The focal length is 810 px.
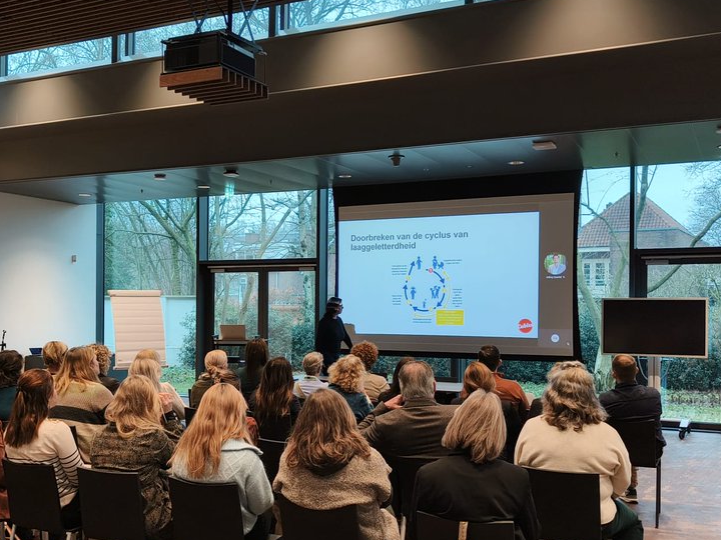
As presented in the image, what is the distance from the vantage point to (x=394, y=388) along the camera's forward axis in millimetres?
7229

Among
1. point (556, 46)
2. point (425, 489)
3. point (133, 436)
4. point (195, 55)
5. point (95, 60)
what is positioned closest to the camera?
point (425, 489)

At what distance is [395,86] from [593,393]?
4.97 m

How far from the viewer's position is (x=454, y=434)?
10.3 ft

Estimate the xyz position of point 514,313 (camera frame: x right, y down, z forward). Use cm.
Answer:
(188, 54, 1009)

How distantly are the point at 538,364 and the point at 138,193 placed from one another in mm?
6453

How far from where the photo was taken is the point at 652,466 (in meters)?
5.73

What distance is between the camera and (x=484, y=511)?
303 cm

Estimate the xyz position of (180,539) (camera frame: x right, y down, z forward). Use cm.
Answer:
(-82, 122, 357)

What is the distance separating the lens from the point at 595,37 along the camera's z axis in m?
7.12

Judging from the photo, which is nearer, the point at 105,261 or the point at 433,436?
the point at 433,436

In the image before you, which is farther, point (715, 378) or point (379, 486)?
point (715, 378)

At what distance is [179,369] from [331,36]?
713 cm

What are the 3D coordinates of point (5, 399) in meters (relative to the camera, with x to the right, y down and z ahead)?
(-2.22, 0.81, 4.89)

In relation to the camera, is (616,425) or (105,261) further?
(105,261)

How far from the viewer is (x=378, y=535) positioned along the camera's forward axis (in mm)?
3265

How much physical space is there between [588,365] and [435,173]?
3.17 m

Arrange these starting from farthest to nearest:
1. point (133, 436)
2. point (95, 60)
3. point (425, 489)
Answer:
point (95, 60)
point (133, 436)
point (425, 489)

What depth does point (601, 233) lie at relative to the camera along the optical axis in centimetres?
1062

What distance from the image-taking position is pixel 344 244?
1126cm

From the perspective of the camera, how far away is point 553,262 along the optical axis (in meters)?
9.97

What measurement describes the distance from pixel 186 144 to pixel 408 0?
333cm

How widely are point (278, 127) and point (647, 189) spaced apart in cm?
469
